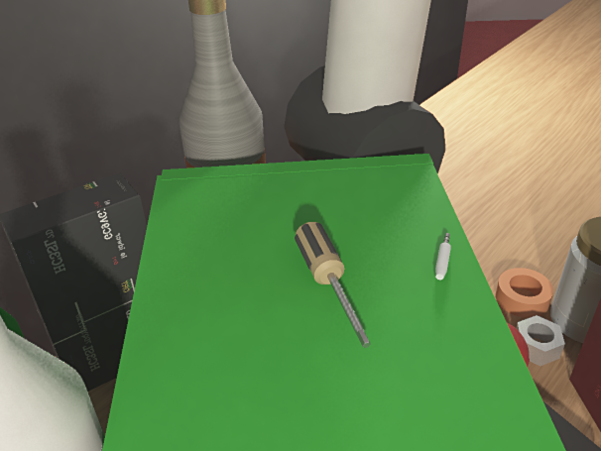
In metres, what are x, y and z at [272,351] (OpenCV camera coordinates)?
(-0.016, 0.073, 0.353)

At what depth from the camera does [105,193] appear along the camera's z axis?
0.476 meters

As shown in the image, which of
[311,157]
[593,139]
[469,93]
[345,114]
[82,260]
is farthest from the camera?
[469,93]

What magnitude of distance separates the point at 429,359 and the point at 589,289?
26.2 cm

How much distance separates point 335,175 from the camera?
1.628 feet

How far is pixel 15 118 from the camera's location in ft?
2.564

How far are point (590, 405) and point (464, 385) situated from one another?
0.810ft

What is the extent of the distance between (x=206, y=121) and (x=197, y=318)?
0.212 m

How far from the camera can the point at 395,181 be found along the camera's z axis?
487 millimetres

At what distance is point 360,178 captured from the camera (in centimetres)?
49.2

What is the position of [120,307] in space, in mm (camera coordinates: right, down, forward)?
(-153, 70, 519)

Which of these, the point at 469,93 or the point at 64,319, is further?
the point at 469,93

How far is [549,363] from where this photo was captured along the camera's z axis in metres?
0.558

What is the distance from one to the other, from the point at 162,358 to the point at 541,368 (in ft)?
1.200

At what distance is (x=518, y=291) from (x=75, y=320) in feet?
1.412

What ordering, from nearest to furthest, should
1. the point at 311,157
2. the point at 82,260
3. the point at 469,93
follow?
the point at 82,260
the point at 311,157
the point at 469,93

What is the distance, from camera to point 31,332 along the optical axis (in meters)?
0.934

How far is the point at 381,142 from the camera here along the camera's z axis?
525 mm

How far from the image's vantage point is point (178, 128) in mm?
1003

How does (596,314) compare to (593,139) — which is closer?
(596,314)

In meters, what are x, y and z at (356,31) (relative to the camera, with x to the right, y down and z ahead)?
(0.046, -0.159, 0.497)

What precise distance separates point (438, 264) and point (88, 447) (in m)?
0.234
